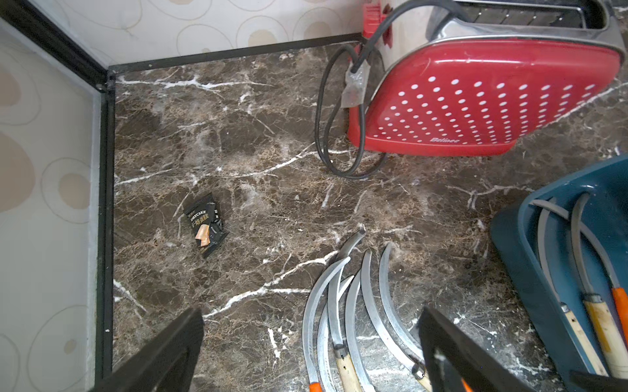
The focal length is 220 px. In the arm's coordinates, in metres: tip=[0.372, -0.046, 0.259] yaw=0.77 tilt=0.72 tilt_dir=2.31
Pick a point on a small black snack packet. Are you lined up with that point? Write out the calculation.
Small black snack packet: at (205, 225)
Going straight down, the gripper lands at: (307, 273)
Error right in the picture ~ -0.153 m
Error up in the picture ~ 0.066 m
Picture right, in the arm's axes = (cos(yaw), sin(yaw)) = (cos(0.77), sin(0.77)) = (0.718, 0.696)
Picture up, in the arm's axes = (-sin(yaw), cos(yaw)) = (-0.696, 0.718)
Move = error right * picture right + error up * picture up = -0.153 * (0.718, 0.696) + 0.066 * (-0.696, 0.718) = (-0.156, -0.059) m
Goal = tip + move = (0.372, -0.046) + (-0.156, -0.059) = (0.216, -0.105) m
Distance to move = sqrt((-0.156)**2 + (-0.059)**2) = 0.167 m
Lined up (within 0.02 m)? 0.167 >= 0.02, so no
